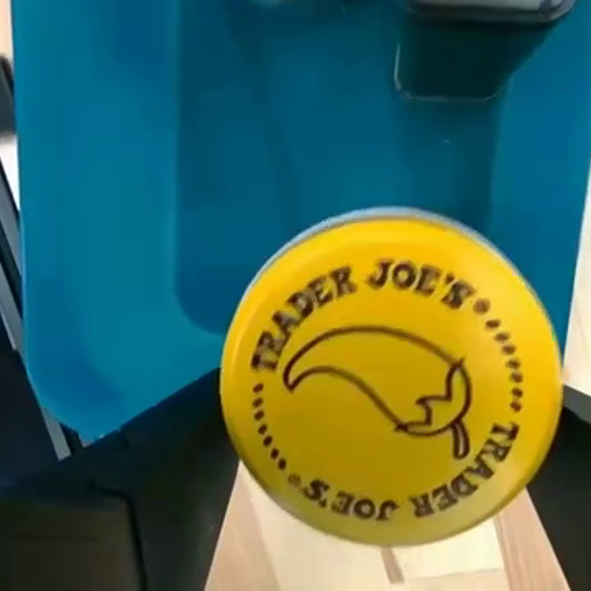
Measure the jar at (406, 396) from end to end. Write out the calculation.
Actual span ≈ 4.8 cm
Opposite edges: (270, 260), (510, 500)
Apparent span = sqrt((510 - 270)^2 + (500 - 260)^2) = 339 px
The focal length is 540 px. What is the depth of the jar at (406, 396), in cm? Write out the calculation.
Distance = focal length * actual span / apparent span = 540 * 4.8 / 339 = 7.6 cm
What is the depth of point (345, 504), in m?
0.077
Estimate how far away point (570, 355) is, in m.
0.176
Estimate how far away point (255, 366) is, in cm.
7.4
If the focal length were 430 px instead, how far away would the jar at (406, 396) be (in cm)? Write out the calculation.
Distance = focal length * actual span / apparent span = 430 * 4.8 / 339 = 6.1 cm
